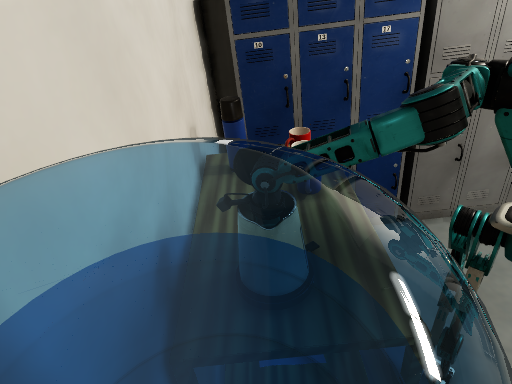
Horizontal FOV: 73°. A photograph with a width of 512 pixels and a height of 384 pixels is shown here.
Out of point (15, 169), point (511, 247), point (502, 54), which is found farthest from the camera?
point (502, 54)

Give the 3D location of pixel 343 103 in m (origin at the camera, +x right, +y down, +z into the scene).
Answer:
(0.453, -0.458, 1.795)

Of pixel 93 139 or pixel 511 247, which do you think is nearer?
pixel 93 139

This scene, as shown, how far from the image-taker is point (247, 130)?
185.2 cm

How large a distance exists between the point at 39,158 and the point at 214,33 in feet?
6.121

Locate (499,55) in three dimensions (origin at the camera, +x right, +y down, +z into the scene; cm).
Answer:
(119.2, -66.8, 169.9)

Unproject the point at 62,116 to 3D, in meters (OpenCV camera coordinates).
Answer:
(-0.230, -0.090, 0.413)

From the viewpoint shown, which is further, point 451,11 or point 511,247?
point 451,11

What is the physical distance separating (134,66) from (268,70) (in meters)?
1.099

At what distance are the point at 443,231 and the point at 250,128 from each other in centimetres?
133.9

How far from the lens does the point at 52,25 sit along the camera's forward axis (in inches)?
16.31

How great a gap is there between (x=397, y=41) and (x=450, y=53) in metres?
0.279

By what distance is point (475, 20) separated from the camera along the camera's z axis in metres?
1.610

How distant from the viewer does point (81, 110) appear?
460mm

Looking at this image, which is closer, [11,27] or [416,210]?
[11,27]

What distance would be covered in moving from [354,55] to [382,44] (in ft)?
0.445

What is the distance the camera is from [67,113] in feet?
1.394

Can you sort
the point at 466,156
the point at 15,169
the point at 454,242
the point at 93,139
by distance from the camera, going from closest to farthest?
the point at 15,169
the point at 93,139
the point at 454,242
the point at 466,156

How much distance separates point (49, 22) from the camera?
0.409m

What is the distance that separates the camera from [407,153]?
6.770 feet

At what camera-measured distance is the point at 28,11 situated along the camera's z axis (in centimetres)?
37.1

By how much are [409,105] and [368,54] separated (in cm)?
128.0

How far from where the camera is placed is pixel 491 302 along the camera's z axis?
166.7 centimetres
